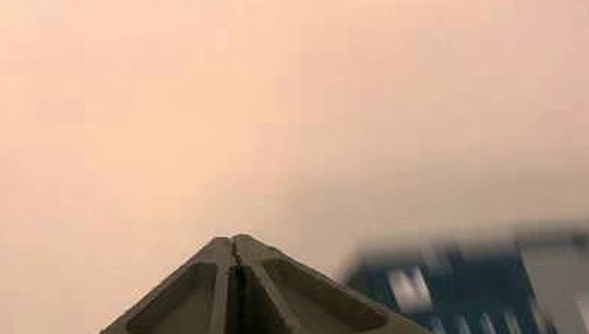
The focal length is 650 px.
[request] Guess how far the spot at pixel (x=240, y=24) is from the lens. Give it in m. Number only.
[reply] 0.590
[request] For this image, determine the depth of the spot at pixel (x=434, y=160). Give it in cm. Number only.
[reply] 55.3
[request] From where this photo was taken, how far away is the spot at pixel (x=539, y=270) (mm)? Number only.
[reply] 427
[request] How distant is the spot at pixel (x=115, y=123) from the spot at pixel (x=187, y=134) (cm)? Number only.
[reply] 6.1
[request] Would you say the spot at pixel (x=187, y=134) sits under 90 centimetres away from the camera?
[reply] Yes
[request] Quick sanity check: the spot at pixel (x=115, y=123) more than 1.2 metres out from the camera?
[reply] No
